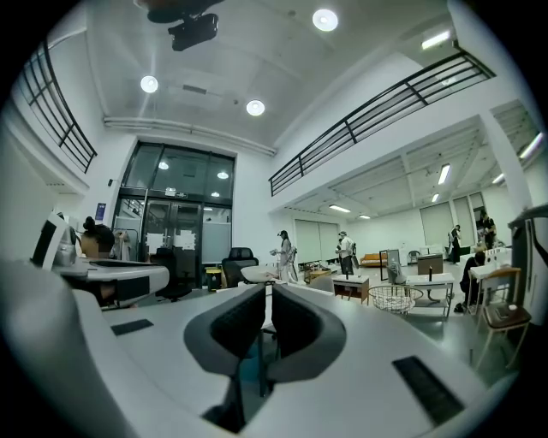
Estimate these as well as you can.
How much larger is the depth of the spot at (181,211) than that of the pan @ (257,274)?
Answer:
2.32 m.
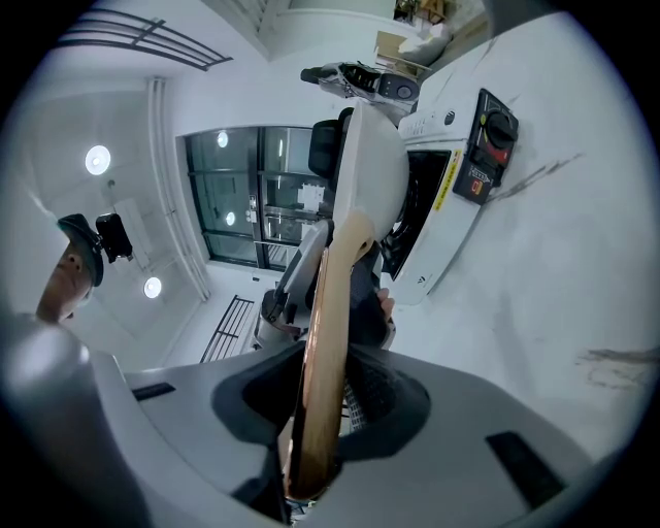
How much larger is the depth of the spot at (442,342) than that of the stove @ (454,187)?
Answer:
0.06 m.
